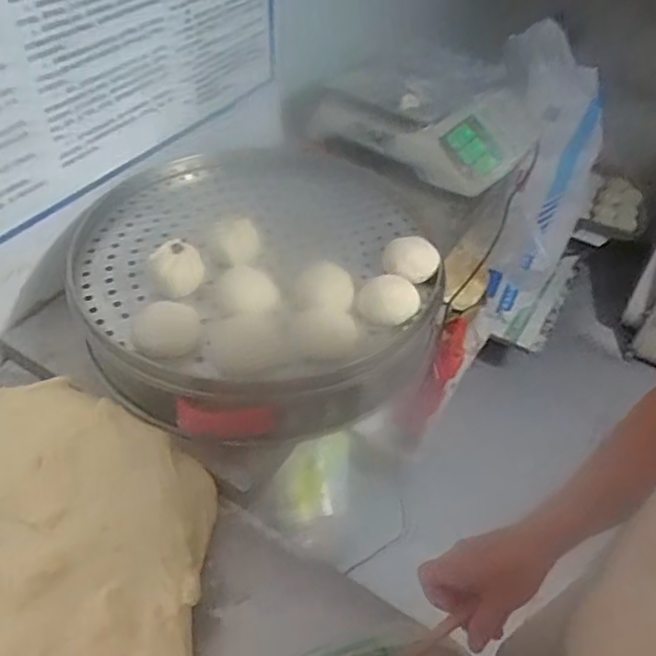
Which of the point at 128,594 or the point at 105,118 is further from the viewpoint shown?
the point at 105,118

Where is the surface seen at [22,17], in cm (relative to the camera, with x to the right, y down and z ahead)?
(-33.1, -33.6, 64.6)

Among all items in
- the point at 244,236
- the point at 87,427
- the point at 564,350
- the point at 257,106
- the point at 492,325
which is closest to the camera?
the point at 87,427

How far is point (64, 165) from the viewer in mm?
790

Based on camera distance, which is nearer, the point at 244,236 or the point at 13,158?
the point at 13,158

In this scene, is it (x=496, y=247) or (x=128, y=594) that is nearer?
(x=128, y=594)

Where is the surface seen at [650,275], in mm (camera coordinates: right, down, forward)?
(1069, -172, 1974)

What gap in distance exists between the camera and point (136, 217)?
0.859 m

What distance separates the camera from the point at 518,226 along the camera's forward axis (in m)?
1.389

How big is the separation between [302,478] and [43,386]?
0.436 m

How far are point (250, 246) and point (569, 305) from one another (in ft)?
4.891

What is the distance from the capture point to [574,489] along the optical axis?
50.9 cm

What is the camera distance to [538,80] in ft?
4.550

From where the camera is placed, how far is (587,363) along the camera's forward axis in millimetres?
2040

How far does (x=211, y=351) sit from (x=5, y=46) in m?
0.390

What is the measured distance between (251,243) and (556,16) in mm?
1259

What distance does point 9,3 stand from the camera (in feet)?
2.028

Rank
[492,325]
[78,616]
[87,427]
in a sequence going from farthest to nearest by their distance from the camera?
[492,325]
[87,427]
[78,616]

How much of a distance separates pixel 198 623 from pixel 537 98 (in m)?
1.318

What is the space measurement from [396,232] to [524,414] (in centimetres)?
135.0

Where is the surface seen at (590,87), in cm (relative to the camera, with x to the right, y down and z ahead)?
(61.6, -56.4, 140.1)

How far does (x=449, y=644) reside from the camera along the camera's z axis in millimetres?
534

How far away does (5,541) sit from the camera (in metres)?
0.527
